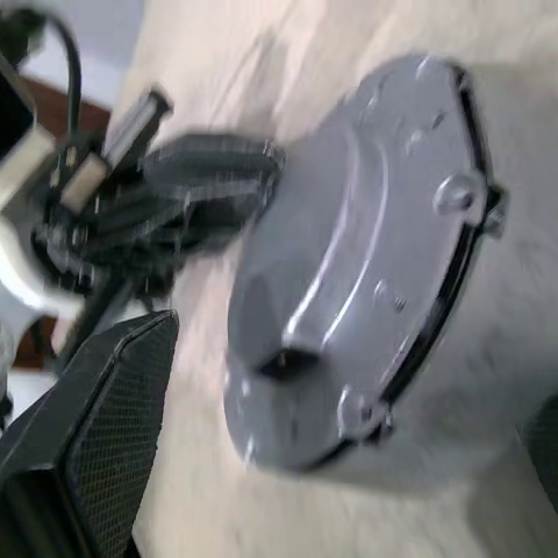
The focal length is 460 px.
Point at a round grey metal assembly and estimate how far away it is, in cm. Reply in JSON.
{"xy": [412, 293], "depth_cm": 6.7}
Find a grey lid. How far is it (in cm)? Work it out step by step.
Position in the image: (348, 256)
Opposite edges: (252, 458), (444, 60)
Size in pixels = √((444 - 252)² + (458 - 60)²) = 442 px
True size ≈ 8.0 cm
Depth = focal length · true size / size in pixels = 460 · 8.0 / 442 = 8.3 cm
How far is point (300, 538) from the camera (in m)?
0.13
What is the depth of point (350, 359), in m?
0.07
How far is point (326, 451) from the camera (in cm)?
7.2
